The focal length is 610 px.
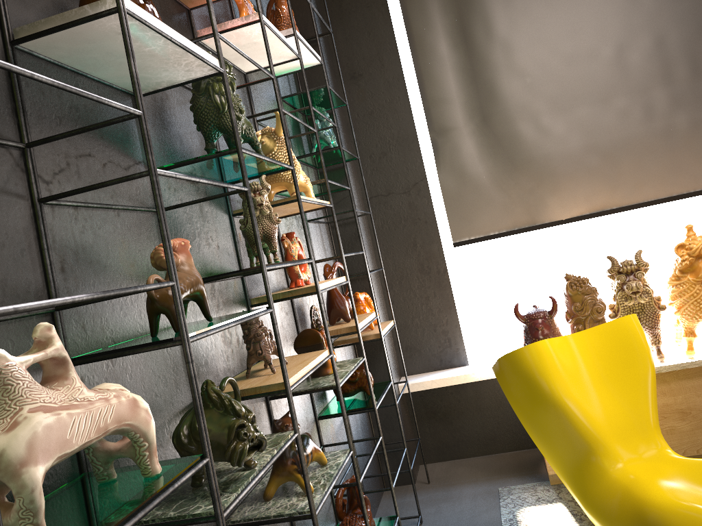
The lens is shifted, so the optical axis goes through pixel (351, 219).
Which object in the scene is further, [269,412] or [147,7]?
[269,412]

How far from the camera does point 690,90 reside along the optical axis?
358 cm

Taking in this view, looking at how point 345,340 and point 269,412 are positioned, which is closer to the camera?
point 269,412

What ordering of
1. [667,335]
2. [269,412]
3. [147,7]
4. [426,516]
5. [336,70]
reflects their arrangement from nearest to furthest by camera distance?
1. [147,7]
2. [269,412]
3. [426,516]
4. [667,335]
5. [336,70]

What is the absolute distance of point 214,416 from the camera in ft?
4.20

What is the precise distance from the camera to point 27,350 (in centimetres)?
112

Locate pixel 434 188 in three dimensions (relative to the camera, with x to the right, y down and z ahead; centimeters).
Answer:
(57, -21, 415)

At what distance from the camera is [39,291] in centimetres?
119

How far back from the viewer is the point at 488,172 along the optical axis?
150 inches

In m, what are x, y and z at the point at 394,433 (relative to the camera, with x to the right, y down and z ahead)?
(0.26, 1.27, 3.58)

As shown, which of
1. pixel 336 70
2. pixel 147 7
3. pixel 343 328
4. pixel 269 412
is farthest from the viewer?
pixel 336 70

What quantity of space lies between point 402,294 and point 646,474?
1.91 metres

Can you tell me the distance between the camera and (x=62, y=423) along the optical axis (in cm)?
88

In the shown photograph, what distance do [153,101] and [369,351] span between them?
2244 mm

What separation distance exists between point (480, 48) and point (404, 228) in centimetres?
123

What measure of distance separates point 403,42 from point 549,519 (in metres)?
3.03

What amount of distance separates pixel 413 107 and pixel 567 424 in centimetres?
247

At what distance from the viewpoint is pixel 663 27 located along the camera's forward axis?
143 inches

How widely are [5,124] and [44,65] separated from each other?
0.23 metres

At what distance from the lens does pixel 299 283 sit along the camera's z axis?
234 centimetres

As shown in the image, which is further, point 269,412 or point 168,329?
point 269,412

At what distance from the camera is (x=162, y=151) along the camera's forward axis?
1812 mm

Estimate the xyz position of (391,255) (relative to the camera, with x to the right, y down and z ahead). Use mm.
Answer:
(263, 233, 3910)
